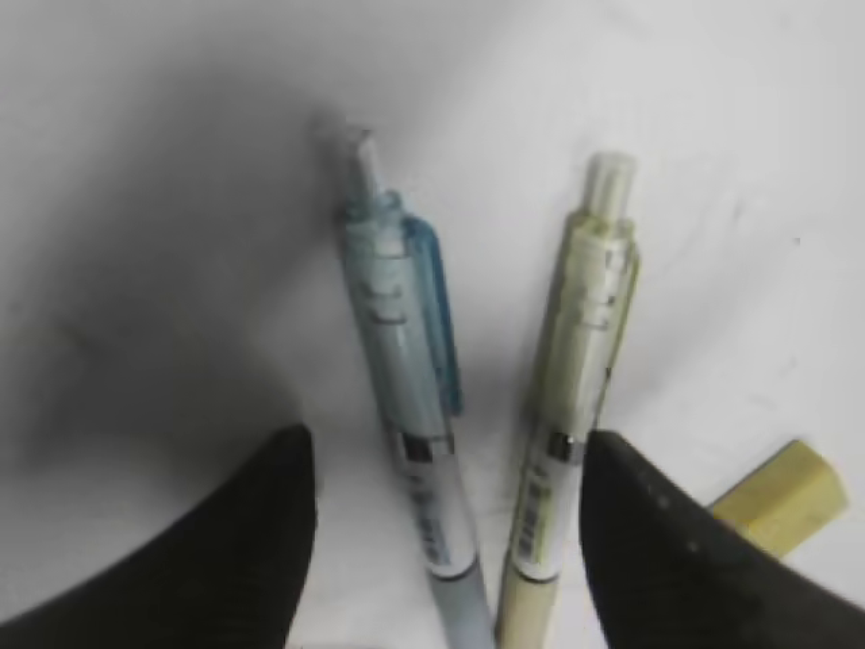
The blue pen located at x=404, y=407 sits 1.6 centimeters from the gripper's fingertips.
The gripper is lined up with the cream pen located at x=576, y=392 once it moves 2.4 centimeters right and 1.2 centimeters up.
The approach-axis offset between the TCP and the cream pen located at x=576, y=392 is 0.9 centimeters.
